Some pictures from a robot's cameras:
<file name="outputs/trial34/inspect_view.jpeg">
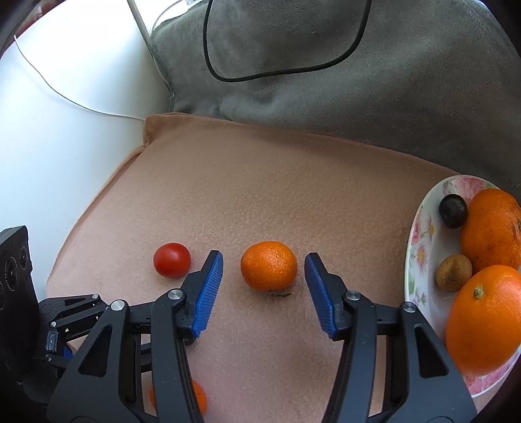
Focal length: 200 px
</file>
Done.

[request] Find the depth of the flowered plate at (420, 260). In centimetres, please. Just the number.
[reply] 9.3
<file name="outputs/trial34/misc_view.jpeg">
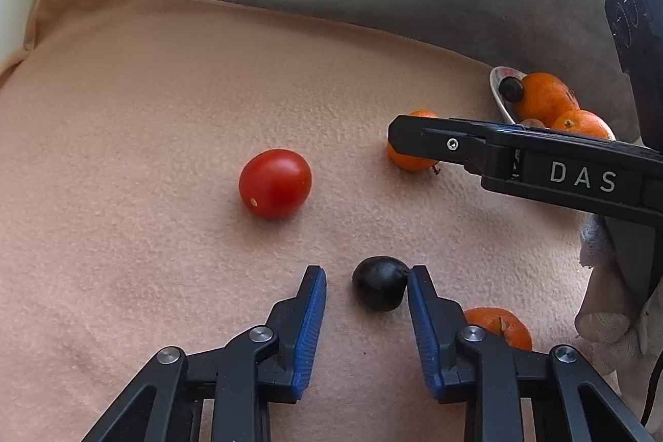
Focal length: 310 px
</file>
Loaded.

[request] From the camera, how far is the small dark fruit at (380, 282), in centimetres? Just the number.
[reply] 12.1
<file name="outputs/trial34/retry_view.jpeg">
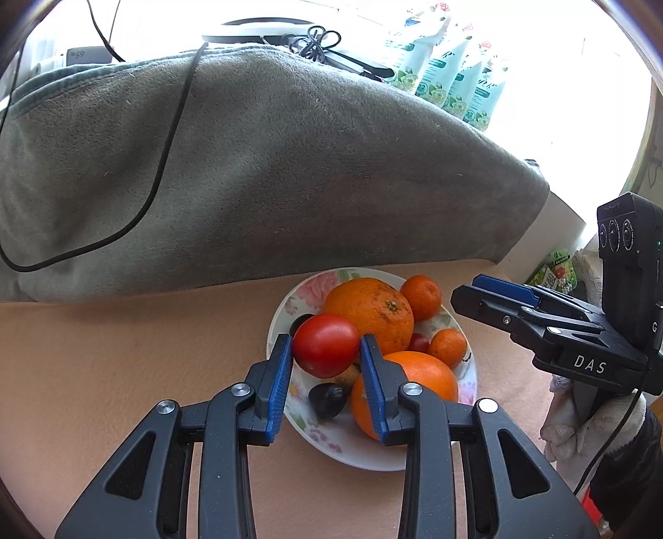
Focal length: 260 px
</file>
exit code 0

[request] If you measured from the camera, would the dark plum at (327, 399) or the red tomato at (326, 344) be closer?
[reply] red tomato
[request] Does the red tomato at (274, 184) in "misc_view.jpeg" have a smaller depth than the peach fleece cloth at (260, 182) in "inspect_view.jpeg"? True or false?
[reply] true
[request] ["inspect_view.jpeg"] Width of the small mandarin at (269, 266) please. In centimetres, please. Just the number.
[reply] 3.7
